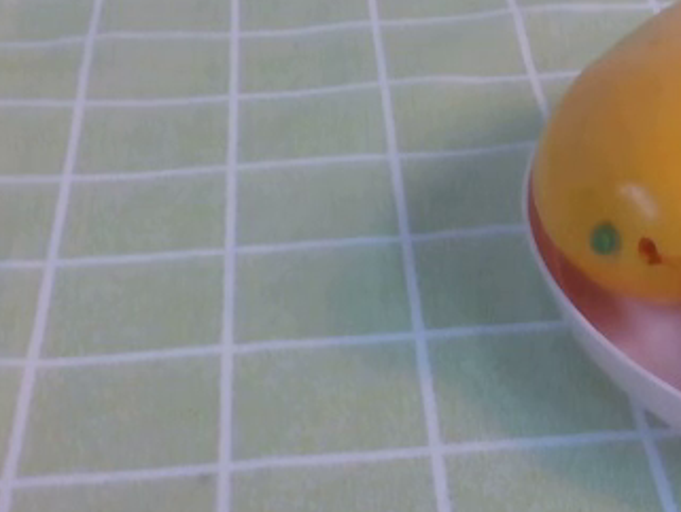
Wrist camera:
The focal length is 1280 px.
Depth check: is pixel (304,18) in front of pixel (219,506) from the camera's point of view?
No
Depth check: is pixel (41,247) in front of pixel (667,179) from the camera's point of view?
No
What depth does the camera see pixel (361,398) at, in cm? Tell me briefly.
Estimated at 30 centimeters.
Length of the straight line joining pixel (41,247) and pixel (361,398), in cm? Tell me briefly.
Looks like 11 centimeters.
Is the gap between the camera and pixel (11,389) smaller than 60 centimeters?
Yes
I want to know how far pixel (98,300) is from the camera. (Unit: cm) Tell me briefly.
It's 33 centimeters away.
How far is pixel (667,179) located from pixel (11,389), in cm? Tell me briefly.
Roughly 16 centimeters in a straight line.
